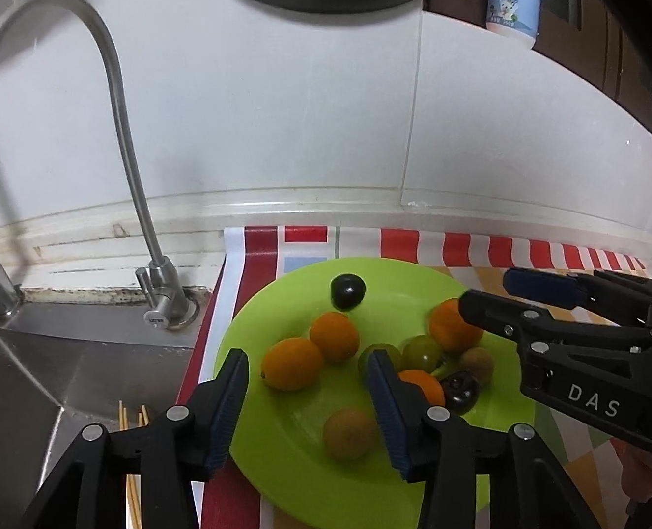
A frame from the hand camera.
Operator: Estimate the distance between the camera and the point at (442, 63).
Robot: Roughly 8.5 inches.
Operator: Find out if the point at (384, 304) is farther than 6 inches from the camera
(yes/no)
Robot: Yes.
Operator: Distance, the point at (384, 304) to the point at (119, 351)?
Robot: Roughly 9.2 inches.
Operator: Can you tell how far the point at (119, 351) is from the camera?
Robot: Roughly 8.4 inches.
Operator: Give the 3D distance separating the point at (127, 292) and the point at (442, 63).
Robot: Roughly 14.8 inches.
